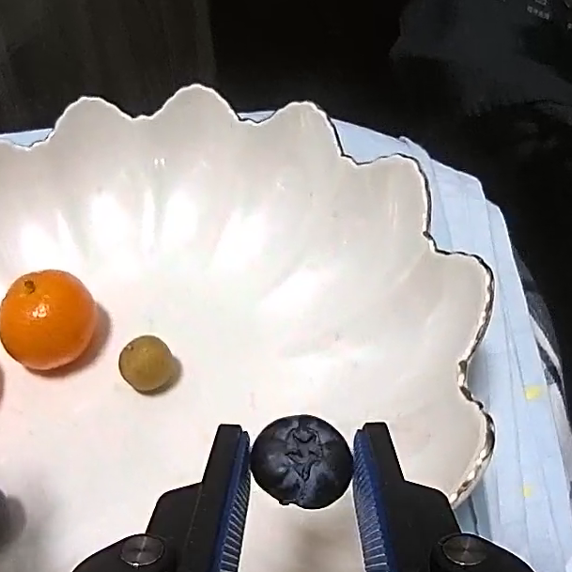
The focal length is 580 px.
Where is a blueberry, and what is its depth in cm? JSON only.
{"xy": [301, 463], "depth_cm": 11.4}
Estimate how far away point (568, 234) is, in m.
0.343
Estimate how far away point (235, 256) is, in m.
0.272
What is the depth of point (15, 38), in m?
0.498
